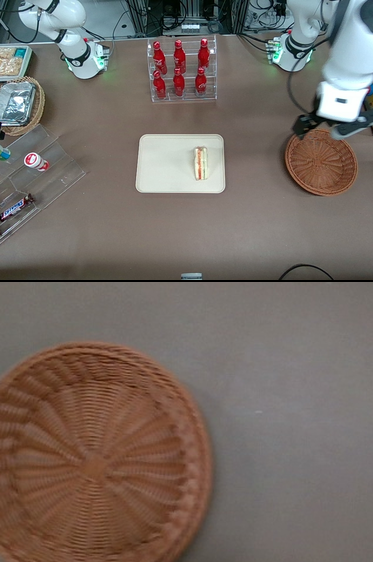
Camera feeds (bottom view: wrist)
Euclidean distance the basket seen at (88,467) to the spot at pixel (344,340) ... 13.9 inches
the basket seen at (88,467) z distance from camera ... 22.9 inches
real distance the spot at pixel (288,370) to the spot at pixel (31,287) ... 13.7 inches
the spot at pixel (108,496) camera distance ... 22.6 inches
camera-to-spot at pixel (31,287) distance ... 24.7 inches
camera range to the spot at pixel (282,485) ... 21.8 inches
